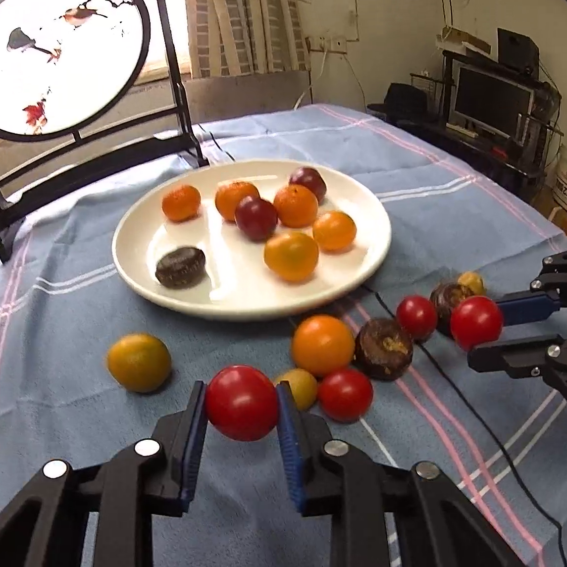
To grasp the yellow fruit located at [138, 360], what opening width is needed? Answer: 3.9 cm.
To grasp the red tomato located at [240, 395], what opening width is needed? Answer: 2.7 cm.
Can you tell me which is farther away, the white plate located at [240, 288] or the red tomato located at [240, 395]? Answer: The white plate.
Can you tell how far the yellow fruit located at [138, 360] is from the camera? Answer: 17.7 cm.
